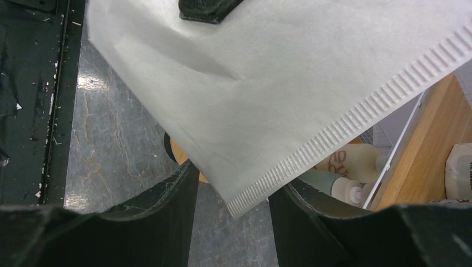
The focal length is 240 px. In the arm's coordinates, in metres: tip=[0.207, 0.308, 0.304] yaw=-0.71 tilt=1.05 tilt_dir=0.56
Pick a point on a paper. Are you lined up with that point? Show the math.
Paper: at (264, 86)
Spot straight below the gripper: (231, 162)
Offset right in the image ≈ -0.023 m (measured parallel to the ground, though from here the point appears right of the landing spot)
Offset up in the image ≈ 0.027 m
Image right, in the arm's axes = (cos(yaw), sin(yaw)) = (cos(-0.71), sin(-0.71)) = (0.758, -0.652)
Image up, in the arm's axes = (-sin(yaw), cos(yaw)) = (0.652, 0.758)
Move = offset right × image right + offset up × image up = -0.023 × (0.758, -0.652) + 0.027 × (0.652, 0.758) = (0.000, 0.035) m
New position = tip + move = (0.207, 0.308) + (0.000, 0.035) = (0.207, 0.343) m
Distance to move = √(0.000² + 0.035²) = 0.035 m
Lined up (within 0.02 m)? 0.035 ≥ 0.02, so no
